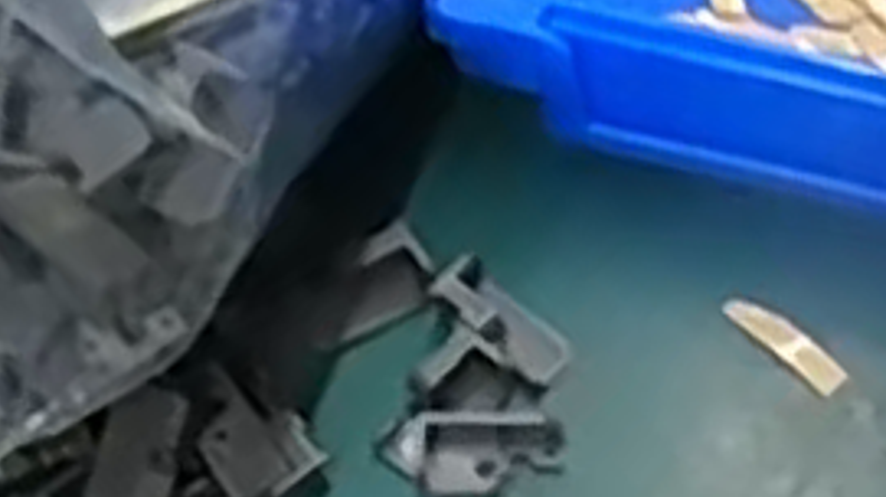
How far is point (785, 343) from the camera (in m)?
0.301
